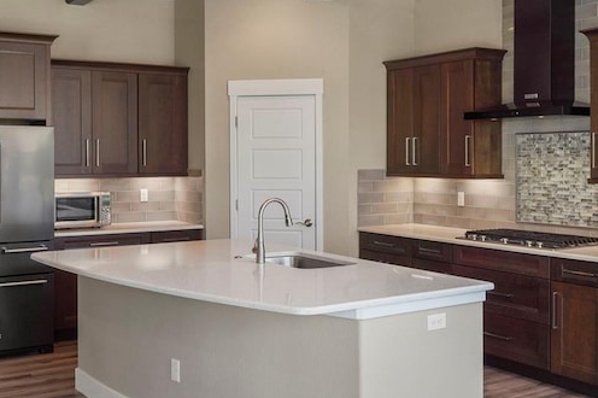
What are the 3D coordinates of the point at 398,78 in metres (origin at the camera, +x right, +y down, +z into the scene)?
(0.85, -1.03, 6.79)

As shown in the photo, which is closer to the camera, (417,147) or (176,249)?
(176,249)

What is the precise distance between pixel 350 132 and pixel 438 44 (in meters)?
1.07

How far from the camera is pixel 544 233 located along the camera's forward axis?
578 centimetres

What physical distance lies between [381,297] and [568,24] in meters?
3.12

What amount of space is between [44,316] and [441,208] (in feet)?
10.9

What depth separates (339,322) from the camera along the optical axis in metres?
3.41

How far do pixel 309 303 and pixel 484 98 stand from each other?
3.47 metres

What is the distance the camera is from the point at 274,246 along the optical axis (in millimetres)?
5082

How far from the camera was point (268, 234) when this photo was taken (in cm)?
684

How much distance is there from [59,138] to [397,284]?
394 cm

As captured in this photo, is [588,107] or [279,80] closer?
[588,107]

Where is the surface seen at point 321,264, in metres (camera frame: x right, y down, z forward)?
(0.13, 0.37, 4.57)

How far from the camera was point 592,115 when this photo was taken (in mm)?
5126

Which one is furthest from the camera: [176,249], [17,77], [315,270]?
[17,77]

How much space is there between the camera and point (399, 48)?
7008mm

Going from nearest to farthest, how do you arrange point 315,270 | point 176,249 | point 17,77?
point 315,270 → point 176,249 → point 17,77

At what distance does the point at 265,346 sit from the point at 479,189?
3239mm

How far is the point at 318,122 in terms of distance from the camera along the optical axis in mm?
6749

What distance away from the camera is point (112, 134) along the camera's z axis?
22.4 feet

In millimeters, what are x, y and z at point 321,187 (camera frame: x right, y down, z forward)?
(190, -97, 6763)

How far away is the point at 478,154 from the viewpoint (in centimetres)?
612

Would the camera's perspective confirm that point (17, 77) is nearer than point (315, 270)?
No
